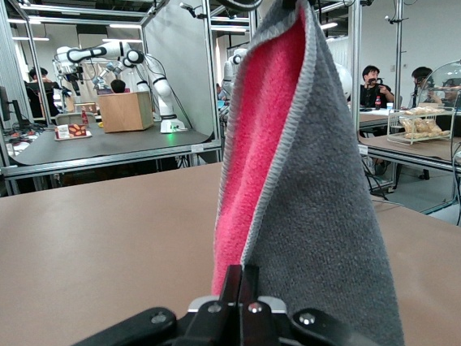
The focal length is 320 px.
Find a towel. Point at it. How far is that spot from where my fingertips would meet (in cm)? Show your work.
Where the fingertips would meet: pixel (242, 283), depth ≈ 16.4 cm
Towel: pixel (296, 218), depth ≈ 16.8 cm
Ahead = object depth - fingertip depth = 16.8 - 16.4 = 0.4 cm
Right of the fingertips ≈ 2.9 cm
Down from the fingertips ≈ -3.4 cm
Distance = √(ahead² + right² + down²) = √(0.4² + 2.9² + (-3.4)²) = 4.5 cm
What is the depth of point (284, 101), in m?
0.166
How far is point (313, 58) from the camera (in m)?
0.155
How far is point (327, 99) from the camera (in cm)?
16.1
